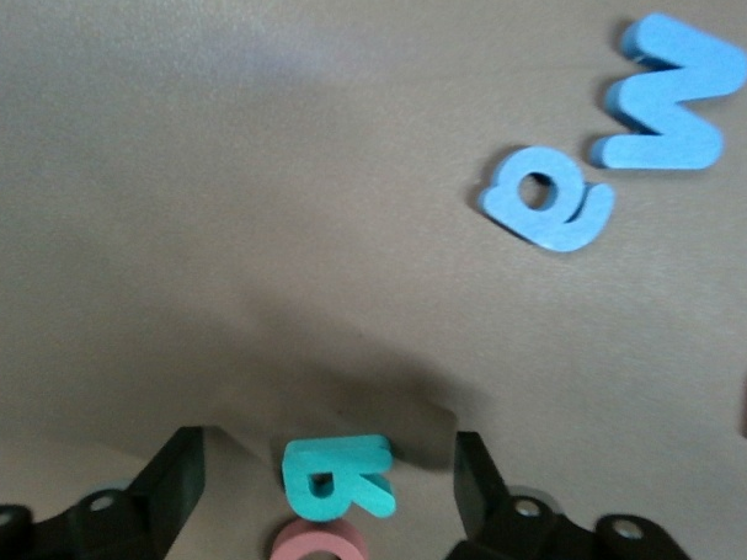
need to line up on the pink letter at pixel (320, 544), how much each way
A: 0 cm to the left, 2 cm up
B: 0 cm to the left, 2 cm down
B
you're the gripper. is the teal letter at pixel (330, 476) less than 3 cm from your fingertips?
A: Yes
B: No
A
